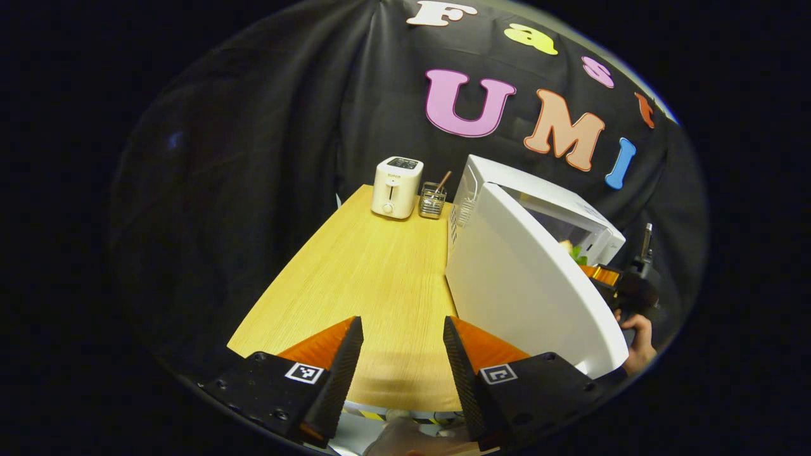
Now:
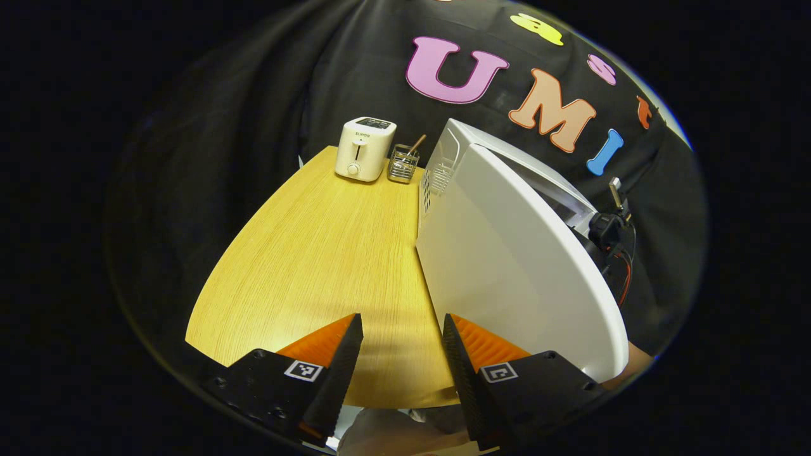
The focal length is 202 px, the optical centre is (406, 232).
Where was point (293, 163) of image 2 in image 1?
[331, 199]
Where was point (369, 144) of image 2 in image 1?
[401, 185]
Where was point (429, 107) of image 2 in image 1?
[451, 142]
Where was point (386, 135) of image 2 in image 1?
[414, 175]
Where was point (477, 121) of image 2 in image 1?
[495, 153]
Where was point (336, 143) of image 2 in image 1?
[370, 183]
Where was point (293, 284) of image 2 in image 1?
[338, 304]
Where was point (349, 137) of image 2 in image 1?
[382, 178]
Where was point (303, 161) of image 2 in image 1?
[341, 199]
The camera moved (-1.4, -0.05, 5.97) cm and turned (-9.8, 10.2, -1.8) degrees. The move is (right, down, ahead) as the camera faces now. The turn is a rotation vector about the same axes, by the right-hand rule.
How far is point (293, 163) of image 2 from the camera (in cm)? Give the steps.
Same point in image 1: (331, 199)
Lens distortion: too large to triangulate
Estimated depth ≈ 68.1 cm
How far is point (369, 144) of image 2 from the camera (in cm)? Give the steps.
Same point in image 1: (401, 185)
Lens distortion: too large to triangulate
Estimated depth ≈ 44.0 cm
